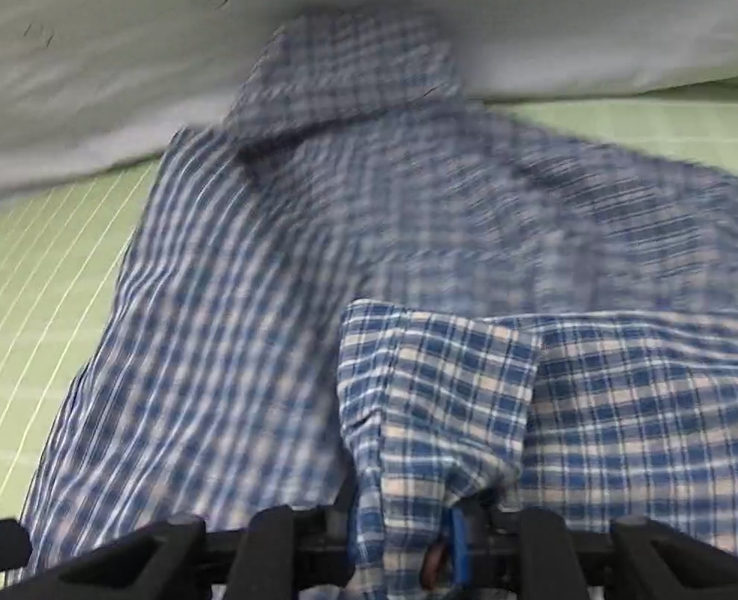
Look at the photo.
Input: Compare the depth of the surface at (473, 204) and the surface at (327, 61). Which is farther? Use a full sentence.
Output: Of the surface at (473, 204) and the surface at (327, 61), the more distant from the viewpoint is the surface at (327, 61).
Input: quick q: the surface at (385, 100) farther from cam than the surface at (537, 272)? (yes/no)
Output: Yes.
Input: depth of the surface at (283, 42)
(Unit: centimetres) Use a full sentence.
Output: In this image, the depth of the surface at (283, 42) is roughly 36.6 centimeters.
